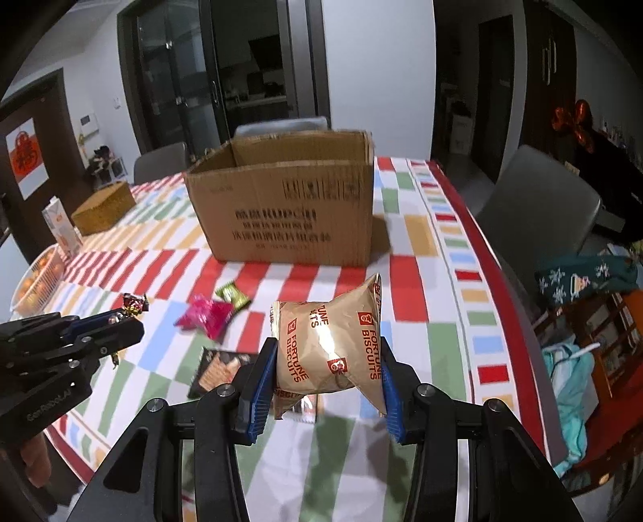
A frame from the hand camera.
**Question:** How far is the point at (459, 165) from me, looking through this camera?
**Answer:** Roughly 2559 millimetres.

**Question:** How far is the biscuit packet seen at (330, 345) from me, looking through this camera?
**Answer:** Roughly 96 millimetres.

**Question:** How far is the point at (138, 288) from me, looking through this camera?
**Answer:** Roughly 340 millimetres.

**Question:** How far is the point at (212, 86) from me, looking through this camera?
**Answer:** Roughly 1148 millimetres.

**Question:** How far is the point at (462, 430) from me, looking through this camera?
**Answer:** Roughly 62 millimetres.

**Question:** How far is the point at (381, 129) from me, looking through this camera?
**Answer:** Roughly 1217 millimetres.

